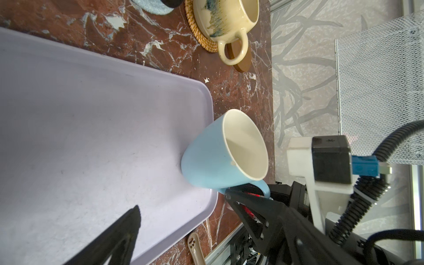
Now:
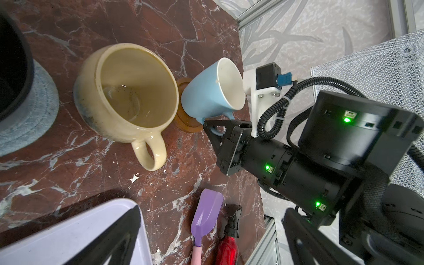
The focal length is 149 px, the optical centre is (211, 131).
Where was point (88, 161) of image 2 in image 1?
[186, 49]
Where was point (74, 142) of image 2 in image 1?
[180, 30]
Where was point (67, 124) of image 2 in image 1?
[178, 15]
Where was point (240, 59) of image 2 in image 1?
[269, 35]
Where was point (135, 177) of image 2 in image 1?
[207, 80]
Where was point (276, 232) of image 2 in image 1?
hidden
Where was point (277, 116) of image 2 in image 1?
moved
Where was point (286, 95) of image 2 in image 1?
moved
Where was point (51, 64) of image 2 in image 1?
out of view
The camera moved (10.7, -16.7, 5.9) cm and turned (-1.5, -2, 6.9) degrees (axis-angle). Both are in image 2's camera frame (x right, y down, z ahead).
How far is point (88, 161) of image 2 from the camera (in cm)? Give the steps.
Match in image 1: (186, 49)
Lens distortion: small, but non-square pixels can throw off triangulation
Estimated depth ≈ 19.0 cm
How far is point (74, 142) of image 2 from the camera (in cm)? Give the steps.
Match in image 1: (180, 30)
Lens distortion: small, but non-square pixels can throw off triangulation
Estimated depth ≈ 18.2 cm
